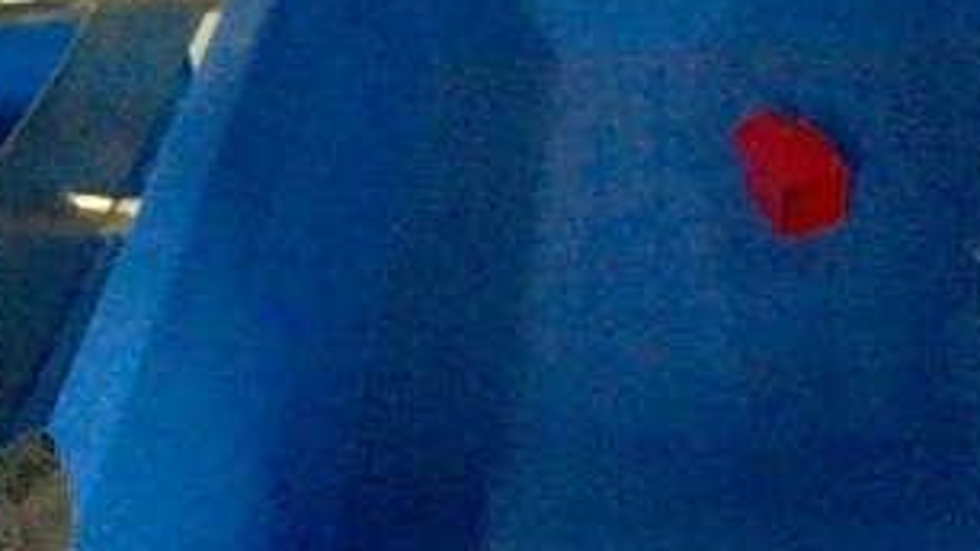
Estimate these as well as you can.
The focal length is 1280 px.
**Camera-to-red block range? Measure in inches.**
22.1 inches.

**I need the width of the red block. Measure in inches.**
1.6 inches.

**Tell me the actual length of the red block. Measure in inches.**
2.4 inches.

